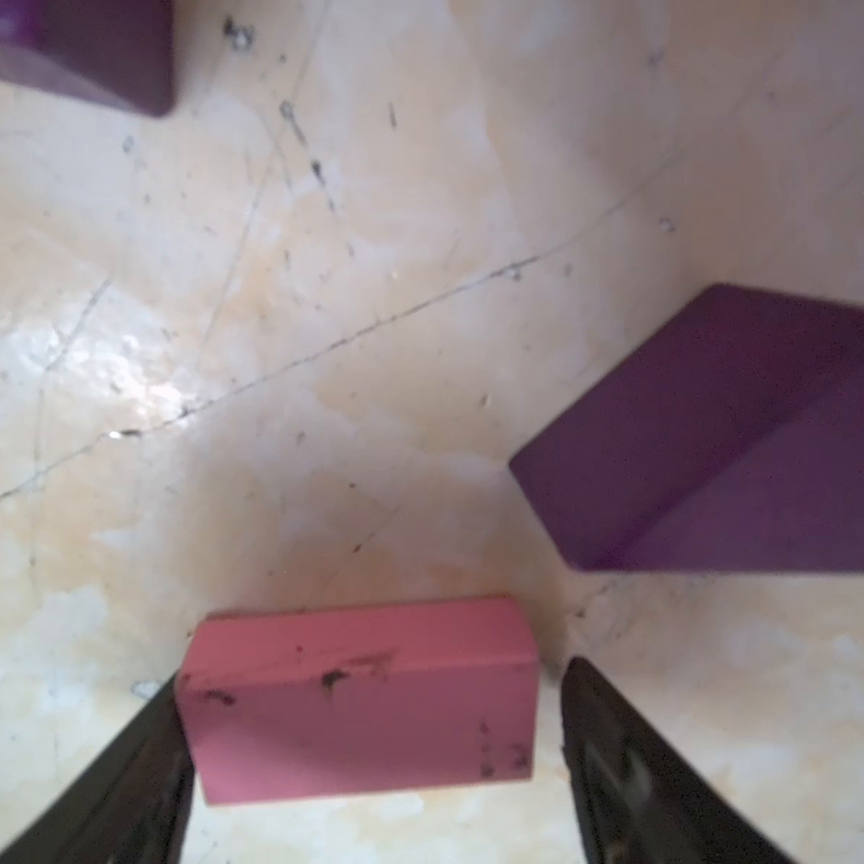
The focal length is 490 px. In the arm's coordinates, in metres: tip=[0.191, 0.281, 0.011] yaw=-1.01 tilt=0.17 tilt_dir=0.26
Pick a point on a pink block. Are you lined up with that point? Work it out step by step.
Pink block: at (356, 699)
Going straight down, the gripper lands at: (372, 704)
Gap right in the picture ≈ -0.003 m
Gap up in the picture ≈ 0.015 m
Picture right, in the arm's axes = (cos(yaw), sin(yaw)) = (cos(-1.01), sin(-1.01)) = (0.532, -0.847)
Picture up, in the arm's axes = (-sin(yaw), cos(yaw)) = (0.847, 0.532)
Move = gap right * picture right + gap up * picture up = -0.003 * (0.532, -0.847) + 0.015 * (0.847, 0.532) = (0.011, 0.011) m
New position = tip + move = (0.191, 0.281) + (0.011, 0.011) = (0.202, 0.292) m
Length of the move = sqrt(0.011^2 + 0.011^2) = 0.016 m
Lined up (within 0.02 m)? 0.016 < 0.02, so yes
